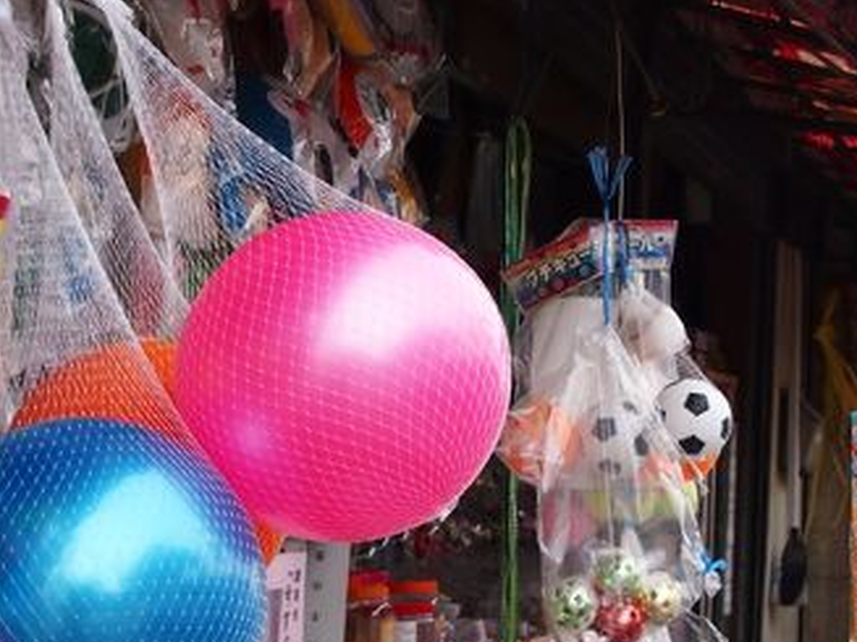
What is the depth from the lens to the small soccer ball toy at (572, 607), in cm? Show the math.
Edge pixels: (573, 578), (573, 630)
True size parallel to the image plane ≈ 12.0 cm
Size in pixels = 630 − 578 = 52 px
Focal length ≈ 1610 px
Depth = focal length × true size / size in pixels = 1610 × 12.0 / 52 = 371.5 cm
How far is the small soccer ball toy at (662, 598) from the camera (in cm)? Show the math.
Edge pixels: (664, 571), (664, 624)
True size parallel to the image plane ≈ 12.3 cm
Size in pixels = 624 − 571 = 53 px
Depth = focal length × true size / size in pixels = 1610 × 12.3 / 53 = 373.6 cm
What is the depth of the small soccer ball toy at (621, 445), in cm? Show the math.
Edge pixels: (617, 405), (617, 480)
True size parallel to the image plane ≈ 17.0 cm
Size in pixels = 480 − 405 = 75 px
Depth = focal length × true size / size in pixels = 1610 × 17.0 / 75 = 364.9 cm
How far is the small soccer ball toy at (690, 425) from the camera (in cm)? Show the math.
Edge pixels: (670, 381), (716, 463)
True size parallel to the image plane ≈ 23.3 cm
Size in pixels = √((716 − 670)² + (463 − 381)²) = 94 px
Depth = focal length × true size / size in pixels = 1610 × 23.3 / 94 = 399.1 cm
